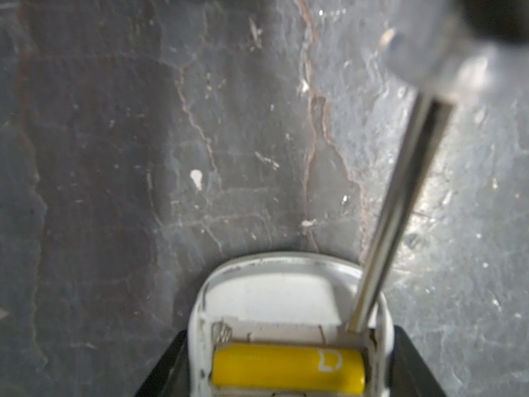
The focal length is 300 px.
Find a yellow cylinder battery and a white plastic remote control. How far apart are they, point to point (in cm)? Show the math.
Yellow cylinder battery: at (288, 370), depth ≈ 8.2 cm
White plastic remote control: at (272, 293), depth ≈ 7.9 cm
Offset across the image ≈ 2.1 cm
Depth offset = 8.2 - 7.9 = 0.3 cm
Distance = sqrt(offset across the image^2 + depth offset^2) = sqrt(2.1^2 + 0.3^2) = 2.1 cm
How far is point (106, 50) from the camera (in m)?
0.080
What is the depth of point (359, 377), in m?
0.083
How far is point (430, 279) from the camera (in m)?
0.096
